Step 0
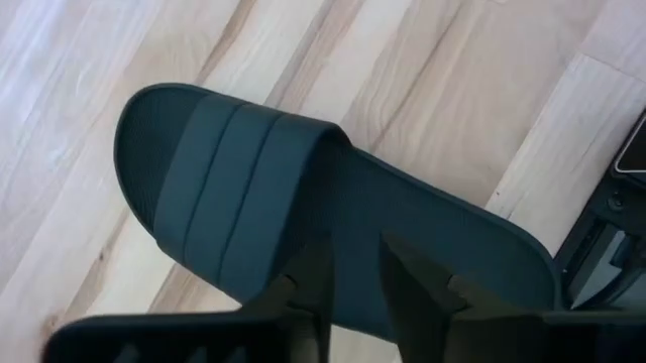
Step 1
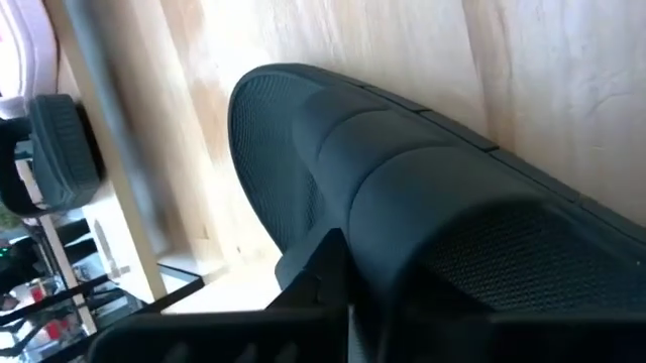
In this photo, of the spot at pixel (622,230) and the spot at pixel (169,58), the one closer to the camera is the spot at pixel (622,230).
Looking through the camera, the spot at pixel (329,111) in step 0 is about 194 mm away.
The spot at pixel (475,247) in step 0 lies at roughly 152 mm from the camera.
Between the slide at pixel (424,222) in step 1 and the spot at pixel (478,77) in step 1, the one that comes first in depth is the slide at pixel (424,222) in step 1.
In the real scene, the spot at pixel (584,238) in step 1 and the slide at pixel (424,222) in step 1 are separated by 42 mm, point to point.
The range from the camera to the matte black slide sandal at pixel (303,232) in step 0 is 144 mm.
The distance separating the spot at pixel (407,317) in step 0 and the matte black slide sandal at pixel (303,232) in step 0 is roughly 73 mm.
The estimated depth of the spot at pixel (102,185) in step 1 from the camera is 281 mm.
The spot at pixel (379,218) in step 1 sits 80 mm from the camera.
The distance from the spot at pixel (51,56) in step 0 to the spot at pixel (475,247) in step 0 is 286 mm.
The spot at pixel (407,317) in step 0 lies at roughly 78 mm from the camera.
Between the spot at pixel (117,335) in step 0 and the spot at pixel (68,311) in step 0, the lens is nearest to the spot at pixel (117,335) in step 0.
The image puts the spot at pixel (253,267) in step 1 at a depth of 228 mm.
